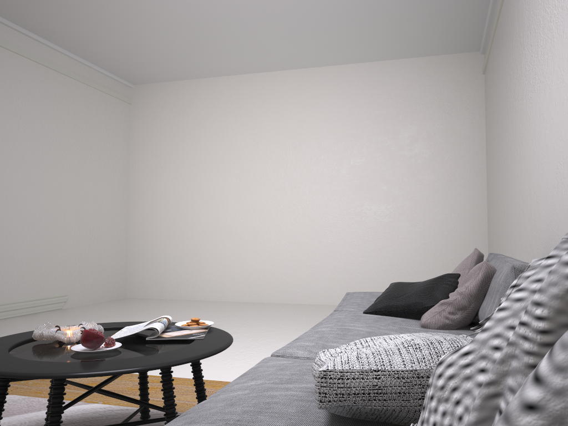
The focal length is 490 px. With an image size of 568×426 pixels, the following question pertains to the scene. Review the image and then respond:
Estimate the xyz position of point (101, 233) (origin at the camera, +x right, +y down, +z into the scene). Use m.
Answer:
(-2.79, 0.28, 6.79)

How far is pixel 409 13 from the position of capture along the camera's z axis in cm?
513

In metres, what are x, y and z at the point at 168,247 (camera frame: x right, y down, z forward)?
(-1.97, 0.49, 7.17)

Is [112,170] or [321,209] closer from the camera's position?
[321,209]

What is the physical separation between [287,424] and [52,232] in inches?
228

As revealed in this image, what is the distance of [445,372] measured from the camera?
62cm

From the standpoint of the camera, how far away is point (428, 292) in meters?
2.33

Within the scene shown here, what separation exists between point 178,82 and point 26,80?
218 centimetres

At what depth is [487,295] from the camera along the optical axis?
201cm

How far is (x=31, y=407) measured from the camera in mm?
2399

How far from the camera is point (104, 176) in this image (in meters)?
6.87

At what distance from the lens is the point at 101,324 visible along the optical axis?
7.38 feet

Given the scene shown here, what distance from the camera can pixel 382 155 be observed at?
21.0 ft

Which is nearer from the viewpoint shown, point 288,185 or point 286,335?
point 286,335

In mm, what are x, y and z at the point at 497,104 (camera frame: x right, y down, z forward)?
(1897, -1065, 4803)

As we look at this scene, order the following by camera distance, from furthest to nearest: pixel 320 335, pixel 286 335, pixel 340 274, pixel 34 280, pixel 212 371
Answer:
pixel 340 274 → pixel 34 280 → pixel 286 335 → pixel 212 371 → pixel 320 335

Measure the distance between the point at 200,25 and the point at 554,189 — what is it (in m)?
4.27

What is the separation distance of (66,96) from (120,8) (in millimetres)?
1739

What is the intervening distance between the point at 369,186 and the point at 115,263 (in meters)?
3.78

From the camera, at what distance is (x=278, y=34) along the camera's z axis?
5.66 metres

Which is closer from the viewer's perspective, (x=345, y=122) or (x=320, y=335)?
(x=320, y=335)

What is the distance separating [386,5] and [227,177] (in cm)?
321

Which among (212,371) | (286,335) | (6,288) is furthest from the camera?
(6,288)
